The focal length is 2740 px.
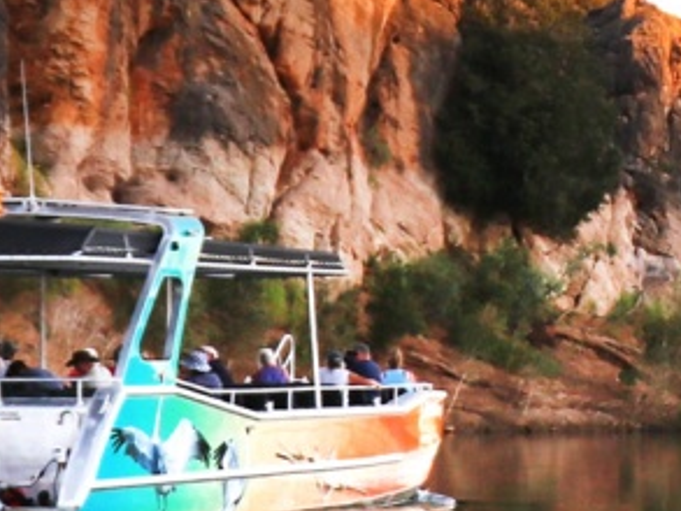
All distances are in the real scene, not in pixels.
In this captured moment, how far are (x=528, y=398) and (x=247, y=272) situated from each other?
125 ft

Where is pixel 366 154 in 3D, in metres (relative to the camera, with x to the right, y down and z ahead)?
(0.73, -2.91, 78.97)

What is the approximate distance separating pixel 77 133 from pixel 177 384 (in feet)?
129

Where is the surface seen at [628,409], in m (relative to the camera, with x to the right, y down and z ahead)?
(7.53, 4.04, 72.33)

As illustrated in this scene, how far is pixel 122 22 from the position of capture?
70156 mm

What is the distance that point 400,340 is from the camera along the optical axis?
71.0 m

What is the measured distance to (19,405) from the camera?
91.2ft

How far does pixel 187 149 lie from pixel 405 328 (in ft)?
24.1

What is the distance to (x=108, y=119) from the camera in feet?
228

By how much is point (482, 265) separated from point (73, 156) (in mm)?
13488

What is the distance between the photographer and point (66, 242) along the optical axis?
27.7 metres

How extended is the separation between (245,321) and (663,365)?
59.7 feet

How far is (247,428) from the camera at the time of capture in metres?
30.7

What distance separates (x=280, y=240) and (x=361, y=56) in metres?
9.49

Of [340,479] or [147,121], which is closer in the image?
[340,479]

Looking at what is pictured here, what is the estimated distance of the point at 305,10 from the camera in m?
77.1

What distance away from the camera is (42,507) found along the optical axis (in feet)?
88.9

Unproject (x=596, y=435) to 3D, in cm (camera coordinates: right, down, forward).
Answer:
(619, 437, 6706)

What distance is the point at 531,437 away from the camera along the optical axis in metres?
64.1

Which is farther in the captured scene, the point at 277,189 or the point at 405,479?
the point at 277,189
